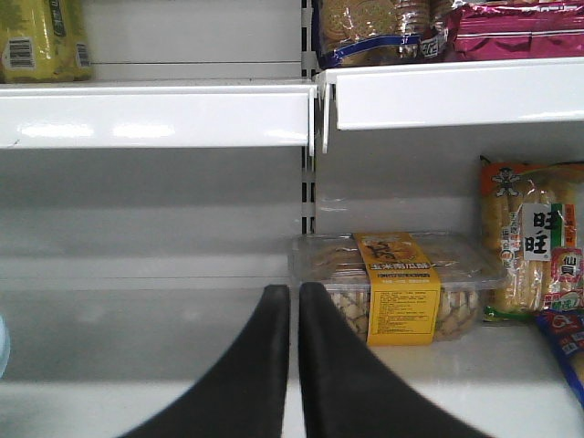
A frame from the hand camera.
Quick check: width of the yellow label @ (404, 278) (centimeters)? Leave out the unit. 7.1
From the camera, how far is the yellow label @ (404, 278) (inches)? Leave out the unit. 18.9
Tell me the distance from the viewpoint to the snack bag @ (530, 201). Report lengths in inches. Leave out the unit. 22.0
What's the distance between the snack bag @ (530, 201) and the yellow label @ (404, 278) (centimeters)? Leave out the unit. 20.7
